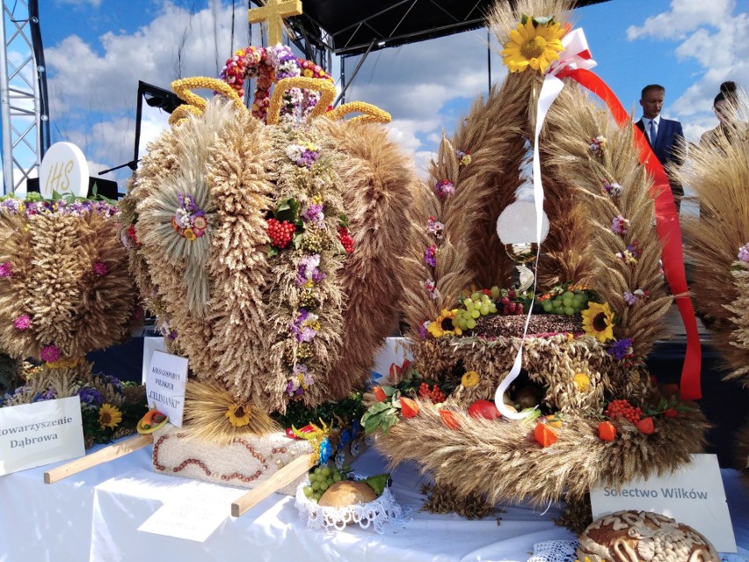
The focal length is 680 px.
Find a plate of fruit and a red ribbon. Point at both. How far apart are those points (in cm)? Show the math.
Plate of fruit: at (348, 500), depth ≈ 156.6 cm
Red ribbon: at (662, 229), depth ≈ 153.0 cm
Offset across the image ≈ 94.8 cm
Depth offset = 156.6 - 153.0 = 3.6 cm
Straight-line distance = sqrt(offset across the image^2 + depth offset^2) = sqrt(94.8^2 + 3.6^2) = 94.9 cm
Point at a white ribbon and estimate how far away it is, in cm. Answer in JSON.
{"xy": [544, 103], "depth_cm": 153.0}
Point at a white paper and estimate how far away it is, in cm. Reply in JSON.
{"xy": [677, 500], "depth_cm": 139.7}
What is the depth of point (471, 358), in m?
1.60
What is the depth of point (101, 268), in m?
2.06
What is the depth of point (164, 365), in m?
1.90
